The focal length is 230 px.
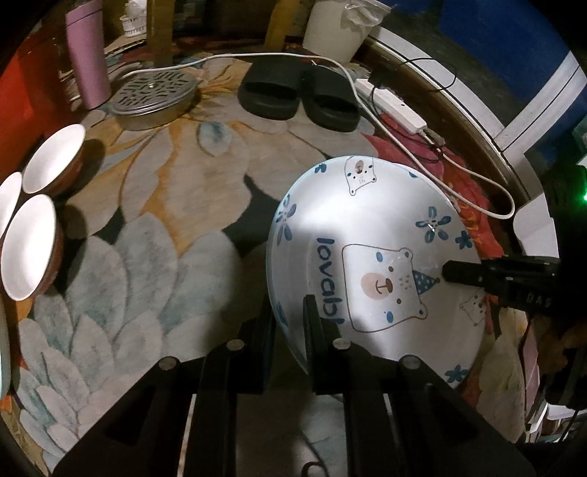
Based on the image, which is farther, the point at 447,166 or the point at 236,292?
the point at 447,166

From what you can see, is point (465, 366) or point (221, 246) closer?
point (465, 366)

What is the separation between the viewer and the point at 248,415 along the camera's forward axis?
0.150 metres

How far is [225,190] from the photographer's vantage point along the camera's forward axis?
0.748 feet

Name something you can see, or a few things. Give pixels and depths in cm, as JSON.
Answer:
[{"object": "flowered carpet", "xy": [147, 228], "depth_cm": 18.9}]

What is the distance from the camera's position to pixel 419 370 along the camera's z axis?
0.199 feet

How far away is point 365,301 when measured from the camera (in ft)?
0.481

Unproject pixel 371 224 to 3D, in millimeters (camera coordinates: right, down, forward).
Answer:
(63, -16, 174)

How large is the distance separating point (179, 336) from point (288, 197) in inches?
5.64

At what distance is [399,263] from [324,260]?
0.067 metres

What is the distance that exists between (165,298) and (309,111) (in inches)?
12.70

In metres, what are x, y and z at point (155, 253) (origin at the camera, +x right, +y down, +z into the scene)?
(-0.128, 0.008, 0.183)

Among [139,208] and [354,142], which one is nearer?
[139,208]

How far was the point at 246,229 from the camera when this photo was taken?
0.217 m

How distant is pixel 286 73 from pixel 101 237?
338 mm

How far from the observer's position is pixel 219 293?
186mm

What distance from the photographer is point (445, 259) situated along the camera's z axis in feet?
0.561

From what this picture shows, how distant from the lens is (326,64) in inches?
17.78
